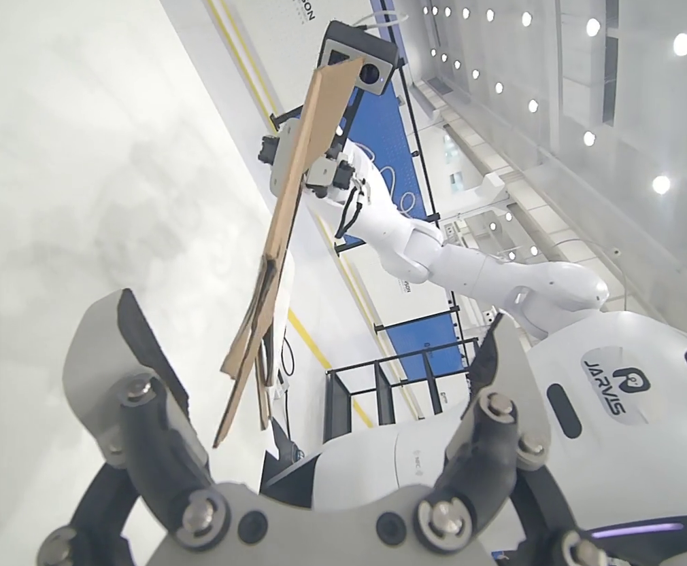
Depth of the spot at (338, 310) minus depth of the spot at (64, 259)?
2.86 m

Depth of the spot at (426, 51) minus depth of the spot at (71, 461)?
5.63 m

Depth of the spot at (462, 175) minus depth of the spot at (126, 397)?
5.59 m

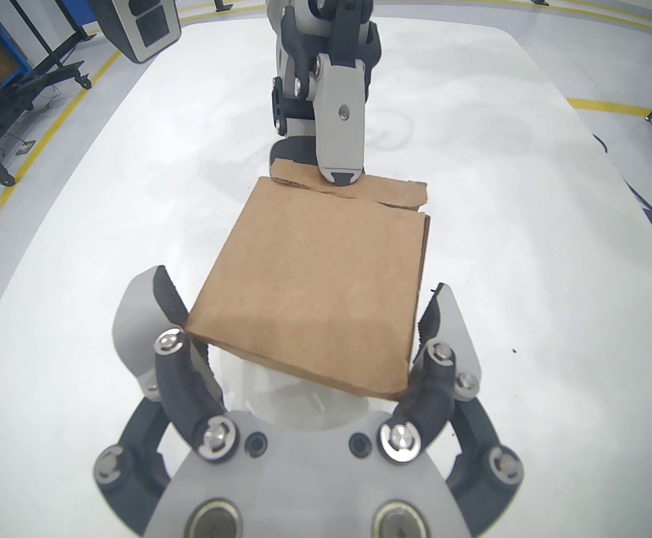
Depth of the spot at (81, 91) minus depth of the spot at (344, 295)?
1.57 m

Depth of the spot at (511, 35) minus depth of the box at (316, 286)?
1.44 m

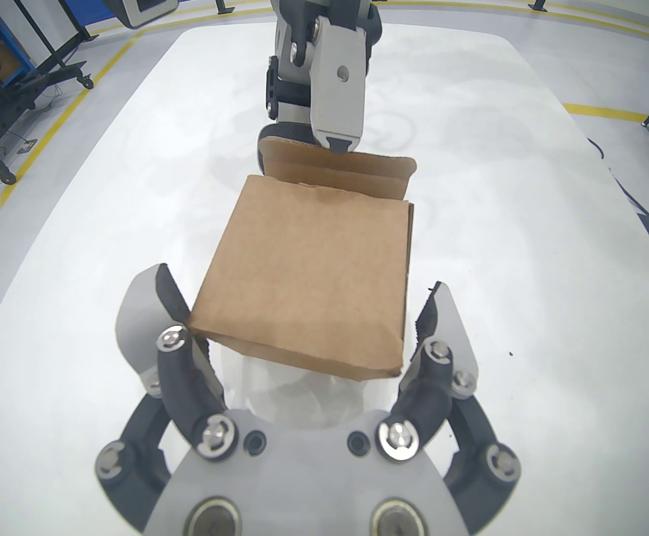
Depth of the spot at (222, 17) minus depth of the spot at (249, 326)?
1.98 m

Depth of the spot at (261, 12) minus depth of the spot at (310, 293)?
1.92 m

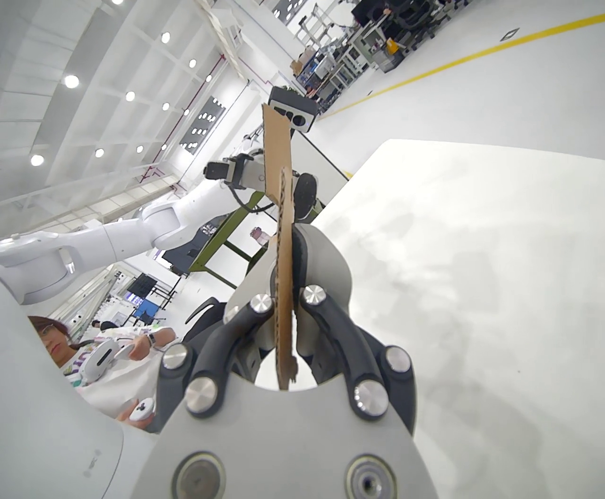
Depth of the sheet at (283, 264) minus depth of the spot at (337, 348)?
0.03 m

Depth of the spot at (124, 272) minus depth of the spot at (446, 277)?
5.25 m

